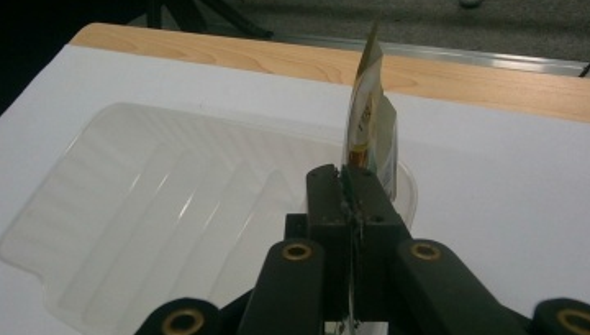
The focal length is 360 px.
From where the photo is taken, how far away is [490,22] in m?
1.175

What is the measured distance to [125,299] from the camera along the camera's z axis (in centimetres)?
23.1

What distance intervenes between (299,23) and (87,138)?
1310 millimetres

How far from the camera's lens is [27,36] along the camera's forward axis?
1.045 meters

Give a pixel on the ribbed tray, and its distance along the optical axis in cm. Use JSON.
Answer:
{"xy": [149, 199], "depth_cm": 26.2}

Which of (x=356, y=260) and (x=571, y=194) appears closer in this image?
(x=356, y=260)

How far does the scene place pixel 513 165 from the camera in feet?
0.817

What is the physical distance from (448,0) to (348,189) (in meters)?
1.431

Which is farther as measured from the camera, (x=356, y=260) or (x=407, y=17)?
(x=407, y=17)

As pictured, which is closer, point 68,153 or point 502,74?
point 68,153

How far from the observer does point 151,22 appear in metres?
1.431

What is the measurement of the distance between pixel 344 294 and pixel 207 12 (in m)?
1.765

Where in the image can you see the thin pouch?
[366, 117]

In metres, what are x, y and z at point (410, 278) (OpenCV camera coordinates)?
(0.021, 0.020, 0.064)

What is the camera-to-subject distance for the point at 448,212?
0.245 meters

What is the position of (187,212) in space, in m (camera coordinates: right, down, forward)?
(-0.076, 0.032, 0.257)

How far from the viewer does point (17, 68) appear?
1031mm

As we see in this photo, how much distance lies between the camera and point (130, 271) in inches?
9.41

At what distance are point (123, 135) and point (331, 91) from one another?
0.181 metres
